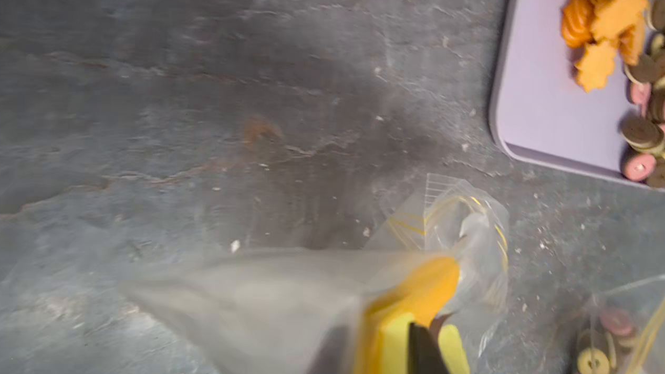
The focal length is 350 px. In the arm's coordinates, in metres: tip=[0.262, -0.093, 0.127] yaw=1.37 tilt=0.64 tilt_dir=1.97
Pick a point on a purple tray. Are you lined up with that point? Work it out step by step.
Purple tray: pixel (554, 124)
Spot straight below the gripper: (264, 224)
Gap right in the picture ≈ 0.249 m
Gap up in the picture ≈ 0.042 m
Picture right, in the arm's axes = (cos(yaw), sin(yaw)) = (cos(1.37), sin(1.37)) = (0.199, 0.980)
Picture up, in the arm's axes = (-sin(yaw), cos(yaw)) = (-0.980, 0.199)
Move = gap right × picture right + gap up × picture up = 0.249 × (0.199, 0.980) + 0.042 × (-0.980, 0.199) = (0.008, 0.252) m
Target = tip + move = (0.262, -0.093) + (0.008, 0.252) = (0.270, 0.159) m
Length of the move = √(0.008² + 0.252²) = 0.252 m
Lined up (within 0.02 m)? 0.252 ≥ 0.02, so no
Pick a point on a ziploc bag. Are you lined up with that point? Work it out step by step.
Ziploc bag: pixel (634, 340)
Spot straight below the gripper: (264, 224)
Gap right in the picture ≈ 0.298 m
Gap up in the picture ≈ -0.135 m
Picture right, in the arm's axes = (cos(yaw), sin(yaw)) = (cos(1.37), sin(1.37)) = (0.199, 0.980)
Picture up, in the arm's axes = (-sin(yaw), cos(yaw)) = (-0.980, 0.199)
Move = gap right × picture right + gap up × picture up = 0.298 × (0.199, 0.980) + (-0.135) × (-0.980, 0.199) = (0.192, 0.265) m
Target = tip + move = (0.262, -0.093) + (0.192, 0.265) = (0.454, 0.172) m
Length of the move = √(0.192² + 0.265²) = 0.327 m
Lined up (within 0.02 m)? 0.327 ≥ 0.02, so no
